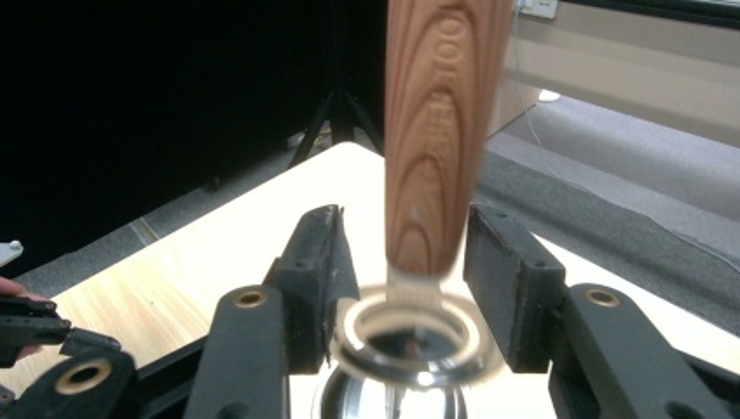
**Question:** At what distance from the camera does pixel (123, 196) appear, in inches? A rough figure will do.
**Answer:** Approximately 47 in

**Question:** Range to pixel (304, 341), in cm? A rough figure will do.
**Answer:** Approximately 7 cm

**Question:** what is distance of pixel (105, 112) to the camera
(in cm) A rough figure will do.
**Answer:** Approximately 101 cm

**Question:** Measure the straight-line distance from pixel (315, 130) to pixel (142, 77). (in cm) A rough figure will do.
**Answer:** Approximately 67 cm

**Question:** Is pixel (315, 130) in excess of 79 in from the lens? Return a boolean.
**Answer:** False

